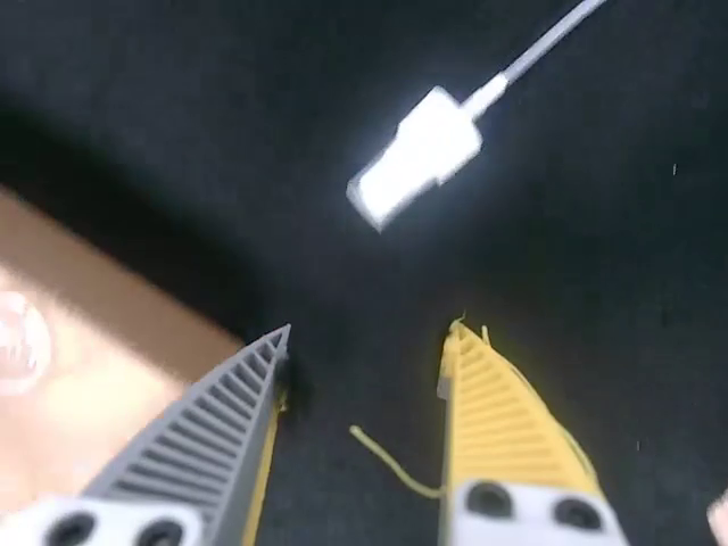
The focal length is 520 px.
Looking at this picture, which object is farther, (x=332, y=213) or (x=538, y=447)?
(x=332, y=213)

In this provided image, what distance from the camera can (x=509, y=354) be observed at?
189mm

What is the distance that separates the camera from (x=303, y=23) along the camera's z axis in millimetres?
176

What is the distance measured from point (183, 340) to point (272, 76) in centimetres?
9.6

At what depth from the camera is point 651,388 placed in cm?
18.6

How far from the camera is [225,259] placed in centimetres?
19.3

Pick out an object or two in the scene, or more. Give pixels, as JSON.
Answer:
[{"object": "box", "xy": [102, 340]}]

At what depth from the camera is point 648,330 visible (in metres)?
0.183

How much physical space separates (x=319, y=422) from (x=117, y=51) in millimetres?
154

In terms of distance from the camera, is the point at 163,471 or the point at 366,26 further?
the point at 366,26

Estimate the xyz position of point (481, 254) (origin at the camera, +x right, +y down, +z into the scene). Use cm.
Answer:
(4.7, -0.4, 18.4)

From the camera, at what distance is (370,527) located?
0.671ft

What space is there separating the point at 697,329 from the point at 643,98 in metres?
0.082

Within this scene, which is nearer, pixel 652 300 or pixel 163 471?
pixel 163 471

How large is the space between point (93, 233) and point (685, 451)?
0.765 feet

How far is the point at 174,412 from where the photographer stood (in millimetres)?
94

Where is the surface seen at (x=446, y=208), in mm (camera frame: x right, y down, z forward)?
(34, -20, 182)

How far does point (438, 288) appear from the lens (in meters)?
0.187
